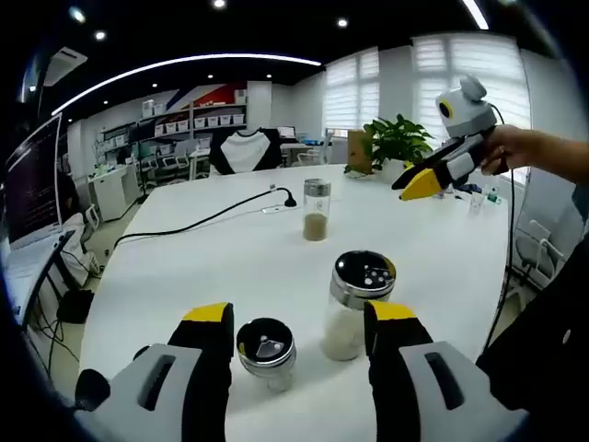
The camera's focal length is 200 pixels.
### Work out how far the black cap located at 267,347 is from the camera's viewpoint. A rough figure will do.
4 inches

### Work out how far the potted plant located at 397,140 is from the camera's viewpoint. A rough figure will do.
31 inches

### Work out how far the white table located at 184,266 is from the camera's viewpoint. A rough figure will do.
12 inches

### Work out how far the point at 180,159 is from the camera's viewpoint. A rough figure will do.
129 inches

